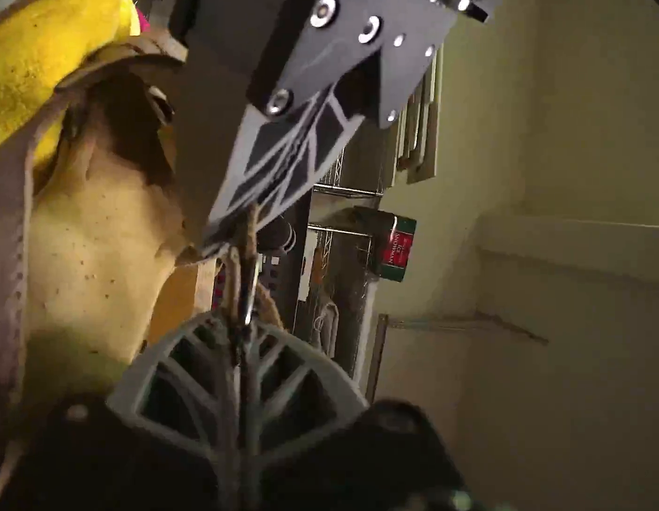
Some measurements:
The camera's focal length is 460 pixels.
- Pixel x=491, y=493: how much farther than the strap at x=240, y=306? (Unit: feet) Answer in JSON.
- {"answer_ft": 8.9}
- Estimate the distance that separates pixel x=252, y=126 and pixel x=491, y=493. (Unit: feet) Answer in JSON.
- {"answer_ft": 10.7}
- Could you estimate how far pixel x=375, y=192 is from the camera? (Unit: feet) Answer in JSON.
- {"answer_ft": 8.0}
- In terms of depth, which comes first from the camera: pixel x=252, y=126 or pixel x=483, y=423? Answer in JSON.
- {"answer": "pixel x=252, y=126"}
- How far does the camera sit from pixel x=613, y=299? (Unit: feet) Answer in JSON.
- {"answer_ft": 7.6}
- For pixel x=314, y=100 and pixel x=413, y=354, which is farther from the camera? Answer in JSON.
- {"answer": "pixel x=413, y=354"}
